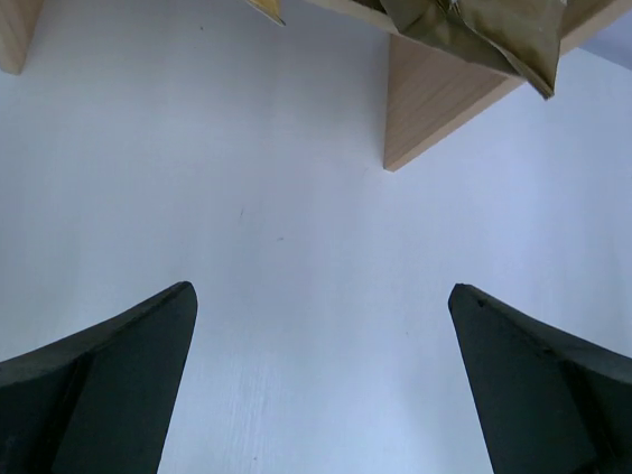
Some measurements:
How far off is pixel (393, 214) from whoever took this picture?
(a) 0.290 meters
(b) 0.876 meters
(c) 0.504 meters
(c) 0.504 meters
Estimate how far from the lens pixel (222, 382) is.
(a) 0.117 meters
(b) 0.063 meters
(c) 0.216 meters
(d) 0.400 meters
(d) 0.400 meters
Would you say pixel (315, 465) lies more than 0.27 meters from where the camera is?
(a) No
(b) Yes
(b) Yes
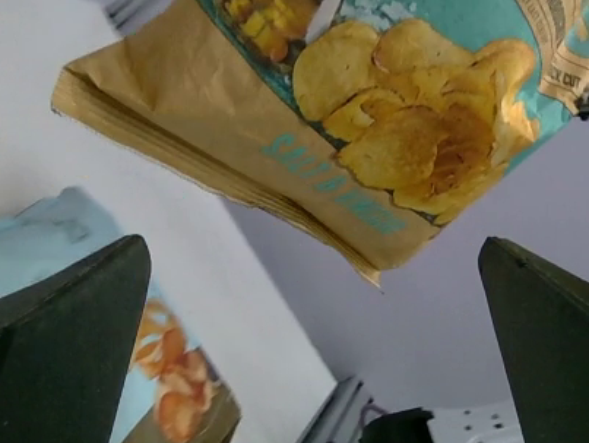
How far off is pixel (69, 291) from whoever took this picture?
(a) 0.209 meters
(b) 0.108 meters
(b) 0.108 meters
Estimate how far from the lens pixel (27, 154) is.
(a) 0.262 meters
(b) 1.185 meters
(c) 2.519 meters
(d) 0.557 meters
(d) 0.557 meters
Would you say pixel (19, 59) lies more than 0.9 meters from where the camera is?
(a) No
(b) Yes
(a) No
